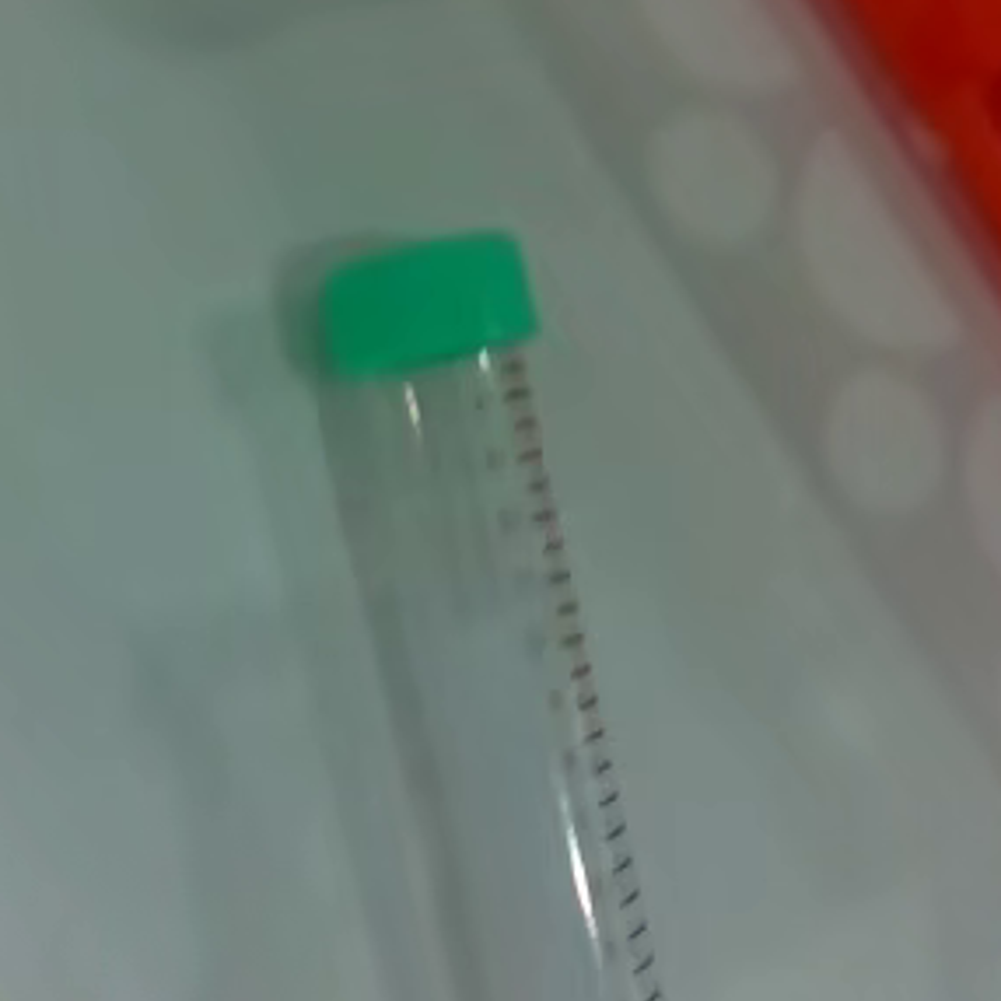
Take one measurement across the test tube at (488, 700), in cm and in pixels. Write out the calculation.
Real size ≈ 2.0 cm
Opposite edges: (399, 718), (592, 681)
Size in the image = √((592 - 399)² + (718 - 681)²) = 197 px
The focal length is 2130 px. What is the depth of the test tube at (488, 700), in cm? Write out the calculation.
Depth = focal length · real size / size in the image = 2130 · 2.0 / 197 = 21.6 cm
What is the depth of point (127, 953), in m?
0.188
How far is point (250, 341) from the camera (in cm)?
20.6
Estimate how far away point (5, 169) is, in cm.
19.9
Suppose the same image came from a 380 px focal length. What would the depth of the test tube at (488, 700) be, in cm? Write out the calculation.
Depth = focal length · real size / size in the image = 380 · 2.0 / 197 = 3.9 cm
